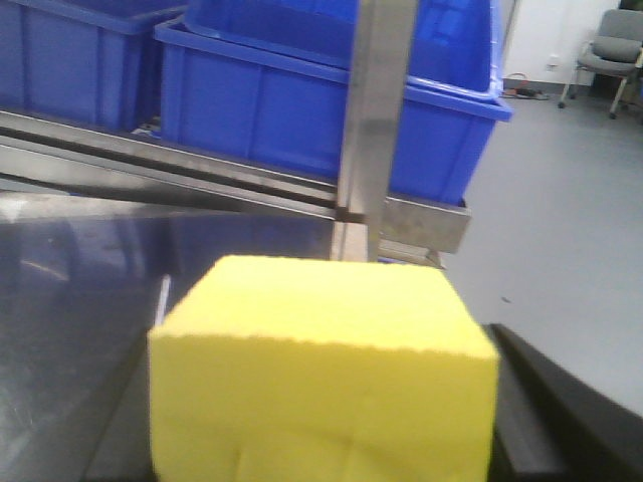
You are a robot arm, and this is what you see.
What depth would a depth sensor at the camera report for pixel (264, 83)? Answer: roughly 65.6 centimeters
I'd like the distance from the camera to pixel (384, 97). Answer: roughly 58.2 centimeters
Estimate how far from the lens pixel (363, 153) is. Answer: roughly 61.5 centimeters
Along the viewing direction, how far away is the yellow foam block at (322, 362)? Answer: roughly 7.4 centimeters
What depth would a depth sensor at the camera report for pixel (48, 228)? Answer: roughly 56.9 centimeters
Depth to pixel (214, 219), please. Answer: roughly 62.2 centimeters
